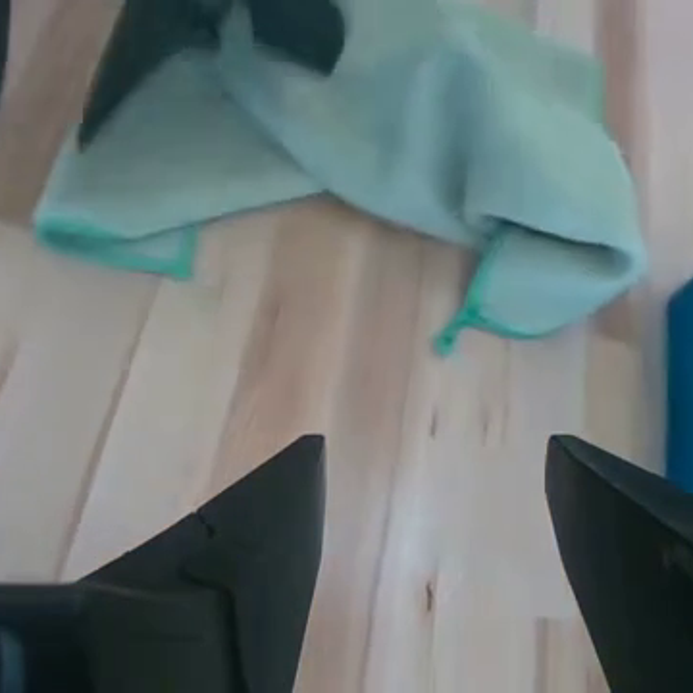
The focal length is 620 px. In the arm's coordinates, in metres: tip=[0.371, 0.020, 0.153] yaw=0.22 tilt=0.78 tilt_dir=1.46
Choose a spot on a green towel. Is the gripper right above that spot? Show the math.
Green towel: pixel (414, 116)
Where the gripper would land: (282, 532)
Offset right in the image ≈ 0.048 m
Offset up in the image ≈ 0.195 m
Image right, in the arm's axes = (cos(yaw), sin(yaw)) = (cos(0.22), sin(0.22)) = (0.976, 0.218)
Image up, in the arm's axes = (-sin(yaw), cos(yaw)) = (-0.218, 0.976)
Move = offset right * image right + offset up * image up = 0.048 * (0.976, 0.218) + 0.195 * (-0.218, 0.976) = (0.004, 0.201) m
New position = tip + move = (0.371, 0.020) + (0.004, 0.201) = (0.375, 0.221) m
Distance to move = sqrt(0.004^2 + 0.201^2) = 0.201 m
Lined up (within 0.02 m)? 0.201 >= 0.02, so no
